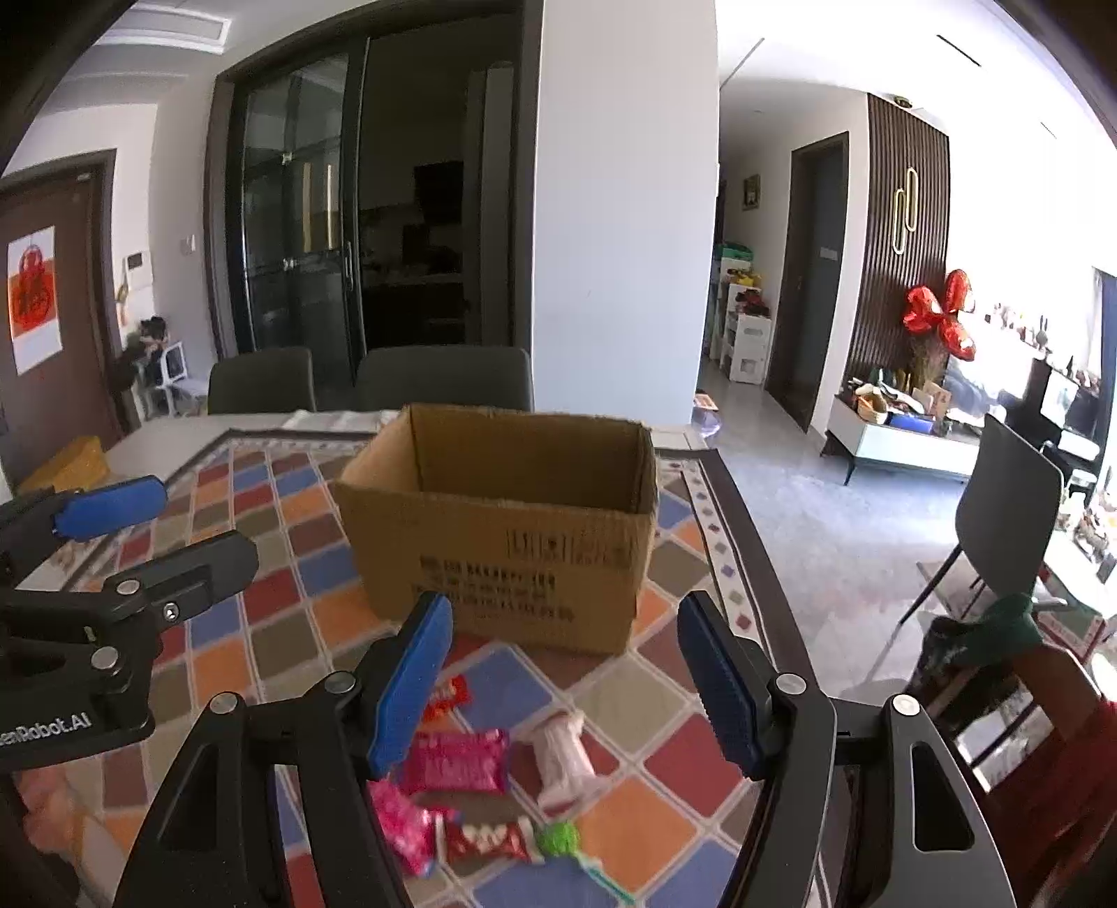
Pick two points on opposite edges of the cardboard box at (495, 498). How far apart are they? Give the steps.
Physical span: about 19.9 cm
Opposite edges: (479, 634), (506, 411)
Span in pixels = sqrt((506 - 479)^2 + (634 - 411)^2) = 225 px
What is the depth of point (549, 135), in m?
1.04
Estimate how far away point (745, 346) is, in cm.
322.5
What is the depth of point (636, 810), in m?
0.22
